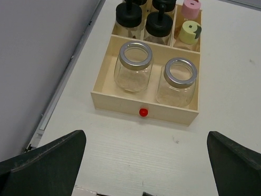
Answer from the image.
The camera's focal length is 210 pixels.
Figure out the distance from the fingertips to the small red knob near 143,112.

290 mm

Compute the lateral displacement of the black caps near 158,25 from the center of the fingertips.

right: 14 mm

if the hand moves 500 mm straight ahead, does it still fall short of the black caps near 158,25

no

